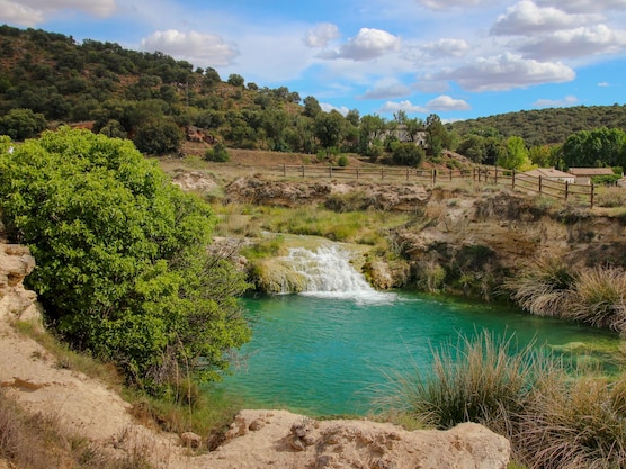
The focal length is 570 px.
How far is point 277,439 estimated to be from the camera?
716cm

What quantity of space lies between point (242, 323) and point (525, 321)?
11953mm

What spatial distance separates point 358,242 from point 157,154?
110 ft

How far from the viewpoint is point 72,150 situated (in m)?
11.9

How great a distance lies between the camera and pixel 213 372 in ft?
35.8

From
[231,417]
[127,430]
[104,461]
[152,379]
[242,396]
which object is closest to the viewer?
[104,461]

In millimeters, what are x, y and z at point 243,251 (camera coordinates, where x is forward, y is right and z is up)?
(26380, -3185, -777)

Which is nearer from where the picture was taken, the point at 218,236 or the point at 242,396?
the point at 242,396

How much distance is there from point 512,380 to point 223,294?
6.20 m

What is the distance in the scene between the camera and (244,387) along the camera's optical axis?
42.6ft

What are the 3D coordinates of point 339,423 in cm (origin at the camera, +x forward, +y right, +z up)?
(695, 32, -230)

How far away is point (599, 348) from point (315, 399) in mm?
8978

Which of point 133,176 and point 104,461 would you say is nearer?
point 104,461

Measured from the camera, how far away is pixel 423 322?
19.6m

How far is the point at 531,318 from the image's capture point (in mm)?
20025

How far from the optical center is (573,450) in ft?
24.4

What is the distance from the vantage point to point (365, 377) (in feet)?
45.7

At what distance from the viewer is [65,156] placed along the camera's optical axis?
11685mm

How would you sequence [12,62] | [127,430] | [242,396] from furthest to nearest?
1. [12,62]
2. [242,396]
3. [127,430]

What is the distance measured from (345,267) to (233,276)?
13.9 metres

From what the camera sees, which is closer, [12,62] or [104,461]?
[104,461]

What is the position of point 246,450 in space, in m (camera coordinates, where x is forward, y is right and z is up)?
(6.91, -0.81, -2.61)

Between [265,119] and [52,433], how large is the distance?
66.6m
